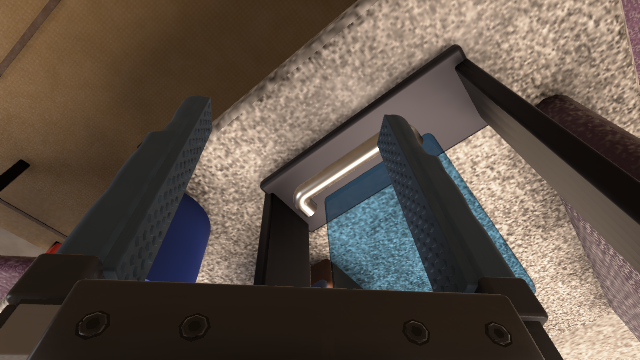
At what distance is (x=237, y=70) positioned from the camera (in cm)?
106.0

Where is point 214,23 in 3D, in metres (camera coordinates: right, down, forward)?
(-0.301, -0.446, 0.980)

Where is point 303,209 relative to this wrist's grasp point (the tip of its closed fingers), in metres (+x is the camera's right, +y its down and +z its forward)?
(-0.003, 0.052, 0.115)

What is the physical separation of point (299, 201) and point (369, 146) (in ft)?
0.23

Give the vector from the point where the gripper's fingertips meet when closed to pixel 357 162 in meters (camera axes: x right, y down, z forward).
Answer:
(0.038, 0.015, 0.091)

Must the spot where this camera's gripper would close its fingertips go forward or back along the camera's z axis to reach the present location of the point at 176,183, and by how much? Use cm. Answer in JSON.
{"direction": "back", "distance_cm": 5.2}

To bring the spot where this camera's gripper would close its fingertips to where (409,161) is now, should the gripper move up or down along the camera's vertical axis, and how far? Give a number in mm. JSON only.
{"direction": "down", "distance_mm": 21}

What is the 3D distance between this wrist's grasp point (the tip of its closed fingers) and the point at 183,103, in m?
0.05

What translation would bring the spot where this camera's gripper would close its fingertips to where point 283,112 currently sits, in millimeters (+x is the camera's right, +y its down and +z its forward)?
(-28, -44, 201)

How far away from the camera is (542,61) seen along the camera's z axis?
349 millimetres

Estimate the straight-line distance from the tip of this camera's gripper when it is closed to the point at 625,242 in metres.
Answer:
0.19

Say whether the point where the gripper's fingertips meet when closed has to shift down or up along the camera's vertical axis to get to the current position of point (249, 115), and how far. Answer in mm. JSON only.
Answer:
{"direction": "up", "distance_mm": 41}

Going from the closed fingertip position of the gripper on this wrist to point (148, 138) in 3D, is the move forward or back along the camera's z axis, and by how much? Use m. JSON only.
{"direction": "back", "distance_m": 0.047}

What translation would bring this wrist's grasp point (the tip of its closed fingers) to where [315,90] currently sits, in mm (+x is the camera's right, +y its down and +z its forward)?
(6, -64, 189)

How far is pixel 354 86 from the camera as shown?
35.4cm

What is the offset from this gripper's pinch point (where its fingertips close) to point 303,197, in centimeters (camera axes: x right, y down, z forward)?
(-0.3, 4.2, 10.8)

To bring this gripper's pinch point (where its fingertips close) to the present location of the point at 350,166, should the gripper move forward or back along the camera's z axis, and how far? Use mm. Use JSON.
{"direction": "forward", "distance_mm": 93}

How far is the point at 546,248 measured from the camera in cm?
51.3
